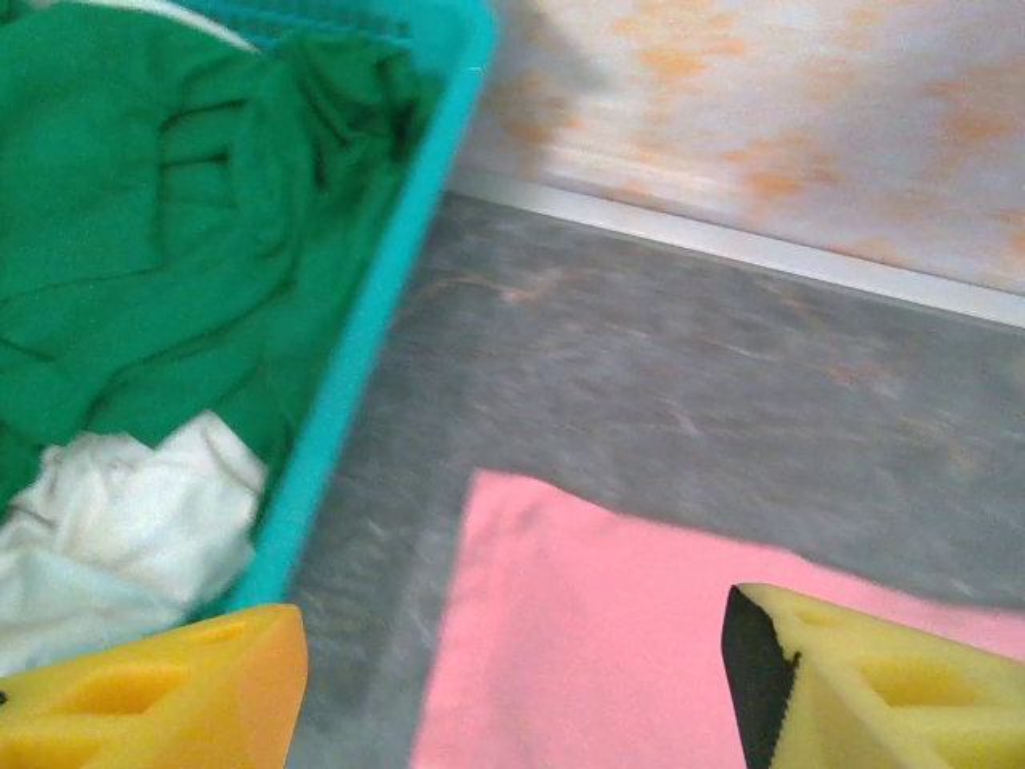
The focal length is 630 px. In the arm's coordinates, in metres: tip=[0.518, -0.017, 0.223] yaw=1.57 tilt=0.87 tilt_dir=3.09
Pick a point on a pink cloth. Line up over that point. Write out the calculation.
Pink cloth: pixel (578, 656)
Where the gripper would land: (494, 650)
Offset right in the picture ≈ 0.038 m
Offset up in the picture ≈ -0.003 m
Picture right, in the arm's axes = (cos(yaw), sin(yaw)) = (cos(1.57), sin(1.57)) = (0.001, 1.000)
Picture up, in the arm's axes = (-sin(yaw), cos(yaw)) = (-1.000, 0.001)
Move = offset right · picture right + offset up · picture up = 0.038 · (0.001, 1.000) + (-0.003) · (-1.000, 0.001) = (0.003, 0.038) m
Goal = tip + move = (0.518, -0.017) + (0.003, 0.038) = (0.521, 0.021) m
Length of the move = √(0.003² + 0.038²) = 0.038 m
Lined up before the move (within 0.02 m)? 0.038 ≥ 0.02, so no
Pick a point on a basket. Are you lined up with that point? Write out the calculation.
Basket: pixel (450, 36)
Where the gripper would land: (494, 650)
Offset right in the picture ≈ -0.021 m
Offset up in the picture ≈ 0.264 m
Picture right, in the arm's axes = (cos(yaw), sin(yaw)) = (cos(1.57), sin(1.57)) = (0.001, 1.000)
Picture up, in the arm's axes = (-sin(yaw), cos(yaw)) = (-1.000, 0.001)
Move = offset right · picture right + offset up · picture up = -0.021 · (0.001, 1.000) + 0.264 · (-1.000, 0.001) = (-0.264, -0.021) m
Goal = tip + move = (0.518, -0.017) + (-0.264, -0.021) = (0.254, -0.038) m
Length of the move = √((-0.264)² + (-0.021)²) = 0.265 m
Lined up (within 0.02 m)? 0.265 ≥ 0.02, so no
